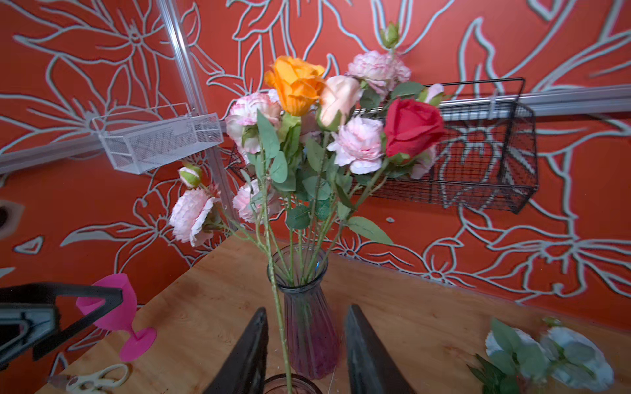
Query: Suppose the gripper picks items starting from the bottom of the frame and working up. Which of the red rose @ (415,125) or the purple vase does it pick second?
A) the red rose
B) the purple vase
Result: A
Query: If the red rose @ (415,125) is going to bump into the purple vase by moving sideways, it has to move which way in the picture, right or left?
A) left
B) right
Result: A
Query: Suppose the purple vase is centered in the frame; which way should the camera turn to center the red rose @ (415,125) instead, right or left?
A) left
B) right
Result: B
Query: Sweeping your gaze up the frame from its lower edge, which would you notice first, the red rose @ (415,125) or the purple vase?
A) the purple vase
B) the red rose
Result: A
